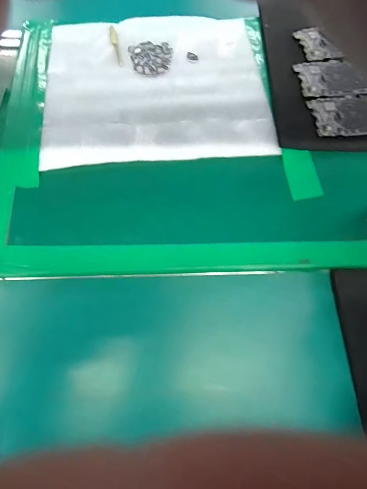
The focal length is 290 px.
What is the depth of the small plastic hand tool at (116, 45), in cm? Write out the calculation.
Opposite edges: (111, 24), (119, 66)
Physical size across the line of sight ≈ 7.5 cm
Apparent size = √((119 - 111)² + (66 - 24)²) = 43 px
Distance from the camera = focal length × physical size / apparent size = 290 × 7.5 / 43 = 50.6 cm
